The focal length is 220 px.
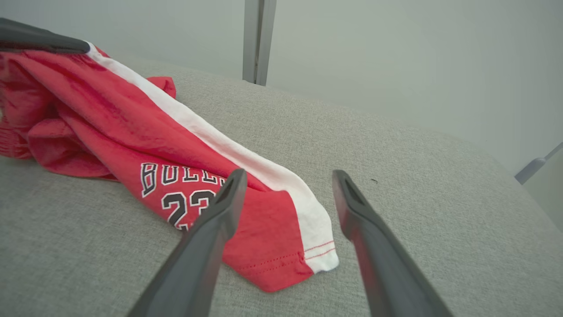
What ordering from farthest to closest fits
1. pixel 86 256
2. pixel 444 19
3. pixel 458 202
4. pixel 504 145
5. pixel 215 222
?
pixel 504 145
pixel 444 19
pixel 458 202
pixel 86 256
pixel 215 222

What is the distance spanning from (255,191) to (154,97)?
124mm

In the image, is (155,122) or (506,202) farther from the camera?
(506,202)

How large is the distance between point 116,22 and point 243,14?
0.401m

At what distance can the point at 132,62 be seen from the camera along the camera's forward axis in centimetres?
36.6

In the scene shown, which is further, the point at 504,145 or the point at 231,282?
the point at 504,145

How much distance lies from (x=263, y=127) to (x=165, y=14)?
580 millimetres

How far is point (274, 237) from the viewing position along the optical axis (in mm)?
151

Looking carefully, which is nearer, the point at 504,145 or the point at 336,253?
the point at 336,253

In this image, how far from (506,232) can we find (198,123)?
33.2 cm

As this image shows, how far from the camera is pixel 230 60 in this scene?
2.151 ft

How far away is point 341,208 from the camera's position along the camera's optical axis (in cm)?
8.8

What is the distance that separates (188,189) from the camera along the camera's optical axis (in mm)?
145

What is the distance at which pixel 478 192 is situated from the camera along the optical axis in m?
0.260

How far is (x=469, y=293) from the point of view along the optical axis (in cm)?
16.2

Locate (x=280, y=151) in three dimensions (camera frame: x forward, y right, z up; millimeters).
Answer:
(241, 0, 6)

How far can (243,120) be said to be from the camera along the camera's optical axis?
0.272m

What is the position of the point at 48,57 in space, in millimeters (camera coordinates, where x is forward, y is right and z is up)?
(153, -174, 74)

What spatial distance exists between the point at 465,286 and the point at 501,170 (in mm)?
267

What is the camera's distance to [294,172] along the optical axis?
22.0 centimetres

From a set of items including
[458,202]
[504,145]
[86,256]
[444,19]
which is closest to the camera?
[86,256]

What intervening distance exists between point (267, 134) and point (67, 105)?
0.176m

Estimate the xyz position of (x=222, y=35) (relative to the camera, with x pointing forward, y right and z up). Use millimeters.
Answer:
(612, -165, 347)
